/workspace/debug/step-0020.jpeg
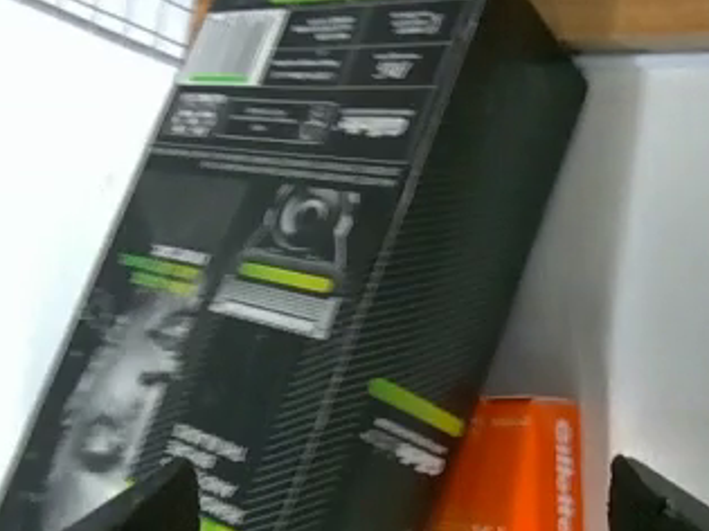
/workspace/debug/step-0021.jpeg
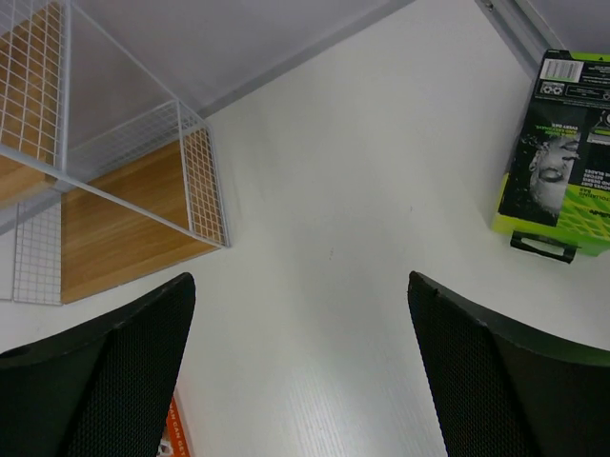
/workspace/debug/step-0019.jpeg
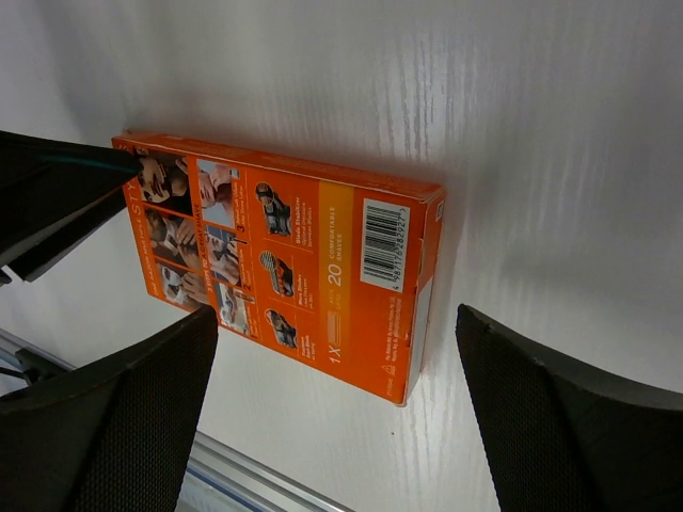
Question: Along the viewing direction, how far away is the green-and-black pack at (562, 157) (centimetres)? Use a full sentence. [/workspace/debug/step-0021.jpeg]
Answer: The camera depth at the green-and-black pack at (562, 157) is 33.9 centimetres.

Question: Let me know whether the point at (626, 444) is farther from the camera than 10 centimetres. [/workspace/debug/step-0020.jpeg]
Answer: Yes

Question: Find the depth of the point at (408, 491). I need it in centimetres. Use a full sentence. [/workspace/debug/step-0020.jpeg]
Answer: The range from the camera to the point at (408, 491) is 19.6 centimetres.

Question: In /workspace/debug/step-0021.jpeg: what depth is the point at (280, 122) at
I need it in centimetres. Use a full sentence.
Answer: From the lens, the point at (280, 122) is about 52.2 centimetres away.

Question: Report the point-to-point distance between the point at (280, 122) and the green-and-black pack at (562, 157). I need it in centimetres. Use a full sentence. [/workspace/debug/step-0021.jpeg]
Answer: The distance from the point at (280, 122) to the green-and-black pack at (562, 157) is 33.7 centimetres.

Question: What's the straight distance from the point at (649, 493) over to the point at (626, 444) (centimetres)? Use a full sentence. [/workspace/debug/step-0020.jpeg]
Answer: Going straight from the point at (649, 493) to the point at (626, 444) covers 9.7 centimetres.

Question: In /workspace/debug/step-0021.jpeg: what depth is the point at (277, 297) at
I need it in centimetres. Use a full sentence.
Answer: The z-distance from the camera to the point at (277, 297) is 45.7 centimetres.

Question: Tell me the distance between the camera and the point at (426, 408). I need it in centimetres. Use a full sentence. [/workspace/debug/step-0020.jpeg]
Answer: The camera sees the point at (426, 408) at a depth of 19.9 centimetres.

